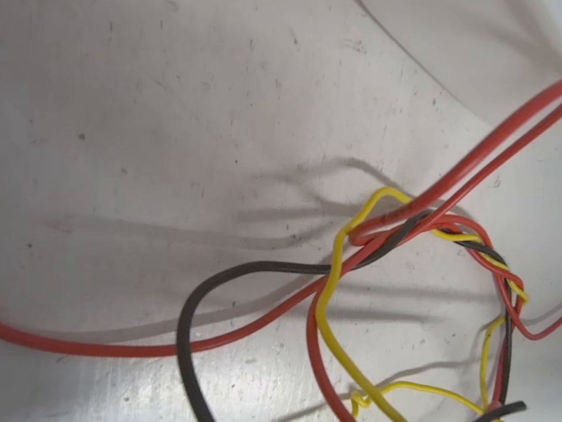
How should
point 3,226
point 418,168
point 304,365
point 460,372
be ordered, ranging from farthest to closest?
point 460,372 → point 418,168 → point 304,365 → point 3,226

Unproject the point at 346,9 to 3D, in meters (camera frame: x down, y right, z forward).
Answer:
(-0.069, 0.026, 0.160)

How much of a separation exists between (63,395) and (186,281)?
0.05m

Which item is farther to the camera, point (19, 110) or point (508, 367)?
point (508, 367)

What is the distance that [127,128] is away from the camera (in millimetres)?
123

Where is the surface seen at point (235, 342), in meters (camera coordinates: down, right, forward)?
(0.047, -0.016, 0.147)

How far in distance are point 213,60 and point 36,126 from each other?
55 millimetres

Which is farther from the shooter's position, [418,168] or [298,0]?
[418,168]

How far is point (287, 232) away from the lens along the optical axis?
15.4 cm

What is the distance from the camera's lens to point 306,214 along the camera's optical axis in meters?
0.16

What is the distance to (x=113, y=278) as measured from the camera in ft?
0.41

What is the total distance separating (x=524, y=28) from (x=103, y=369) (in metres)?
0.15

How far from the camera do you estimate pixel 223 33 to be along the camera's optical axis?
0.14 meters

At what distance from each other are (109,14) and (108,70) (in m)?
0.01

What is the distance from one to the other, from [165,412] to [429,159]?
5.98 inches

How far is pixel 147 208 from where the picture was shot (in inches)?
5.02

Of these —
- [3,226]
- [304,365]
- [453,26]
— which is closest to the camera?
[3,226]

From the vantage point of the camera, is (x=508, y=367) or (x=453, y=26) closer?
(x=453, y=26)

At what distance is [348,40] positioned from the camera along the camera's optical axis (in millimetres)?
161

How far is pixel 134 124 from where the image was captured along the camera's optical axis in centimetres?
12.4

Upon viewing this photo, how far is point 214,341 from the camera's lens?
0.14 meters

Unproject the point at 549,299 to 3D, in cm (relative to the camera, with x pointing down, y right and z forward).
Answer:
(5.4, 17.7, 25.4)

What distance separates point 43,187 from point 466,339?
8.51 inches
